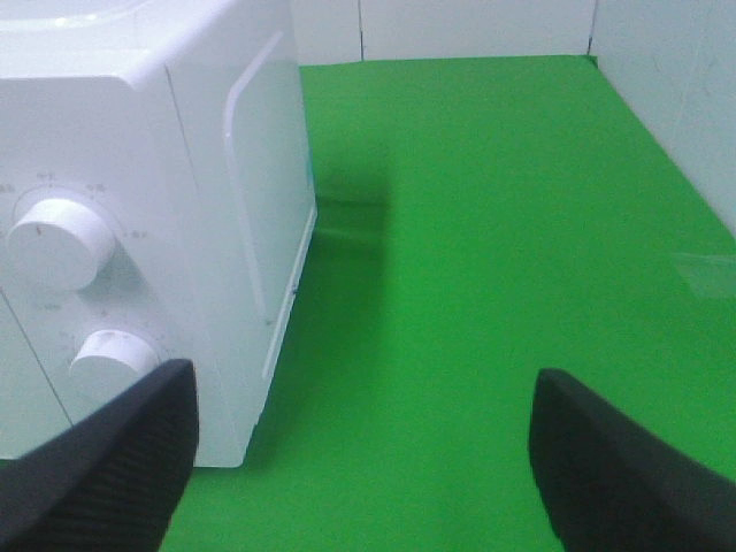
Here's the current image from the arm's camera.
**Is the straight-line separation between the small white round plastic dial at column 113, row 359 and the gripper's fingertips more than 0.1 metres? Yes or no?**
Yes.

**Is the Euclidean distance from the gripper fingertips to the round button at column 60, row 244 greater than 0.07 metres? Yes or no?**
Yes.

